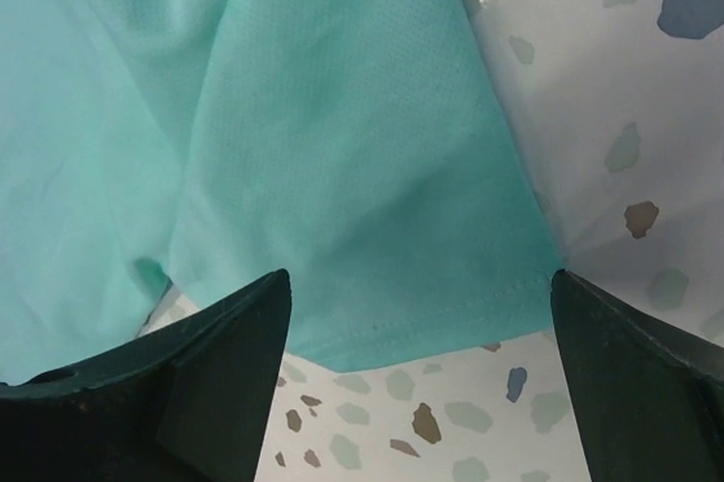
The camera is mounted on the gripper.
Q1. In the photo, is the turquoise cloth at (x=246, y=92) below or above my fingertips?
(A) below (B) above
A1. (B) above

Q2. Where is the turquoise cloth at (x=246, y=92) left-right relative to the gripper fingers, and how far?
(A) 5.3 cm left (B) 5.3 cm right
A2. (A) 5.3 cm left

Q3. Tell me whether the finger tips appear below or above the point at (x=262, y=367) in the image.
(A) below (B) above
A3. (B) above

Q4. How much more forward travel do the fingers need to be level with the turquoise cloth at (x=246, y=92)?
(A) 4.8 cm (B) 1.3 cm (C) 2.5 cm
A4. (A) 4.8 cm

